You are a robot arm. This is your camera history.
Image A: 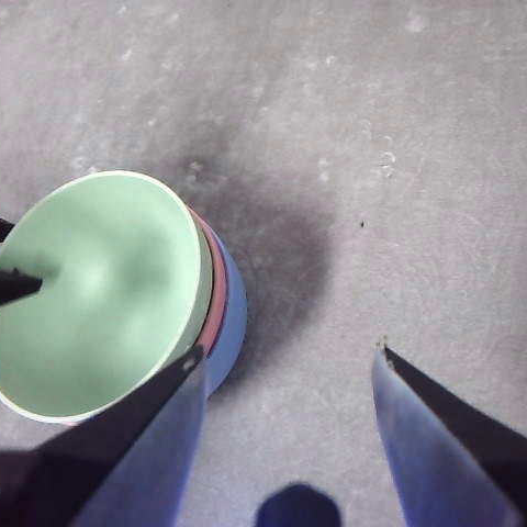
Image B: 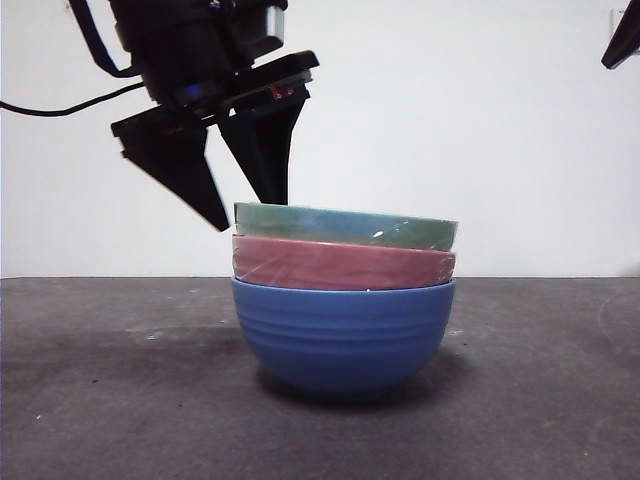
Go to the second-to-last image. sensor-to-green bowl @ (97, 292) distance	36 centimeters
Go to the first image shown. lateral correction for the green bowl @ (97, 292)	Left
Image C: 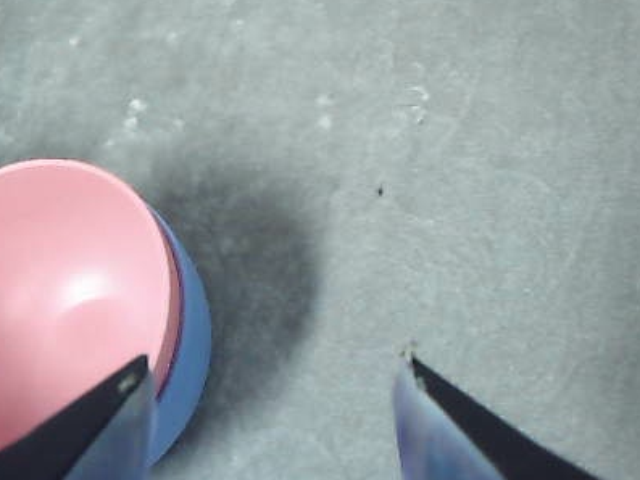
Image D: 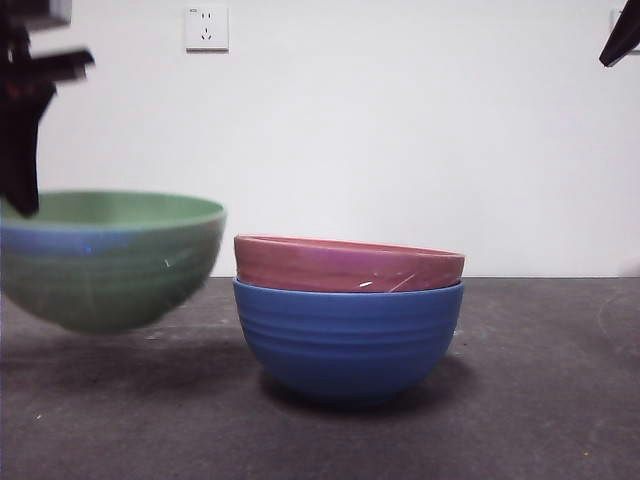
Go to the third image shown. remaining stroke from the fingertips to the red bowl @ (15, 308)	22 centimeters
